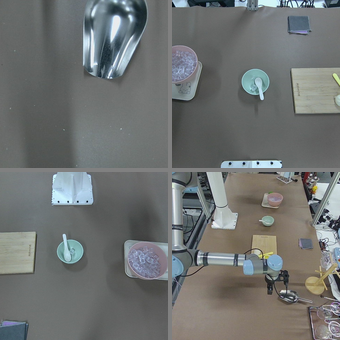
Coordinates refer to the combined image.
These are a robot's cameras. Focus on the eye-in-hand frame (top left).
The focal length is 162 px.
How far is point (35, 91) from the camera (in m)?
0.287
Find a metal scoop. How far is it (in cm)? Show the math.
Location: (113, 38)
Opposite edges: (83, 39), (140, 39)
Size in the image = 140 - 83 = 57 px
Actual size ≈ 9.1 cm
Depth = focal length * actual size / size in the image = 162 * 9.1 / 57 = 25.9 cm
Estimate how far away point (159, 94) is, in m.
0.286
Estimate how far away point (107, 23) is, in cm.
25.9
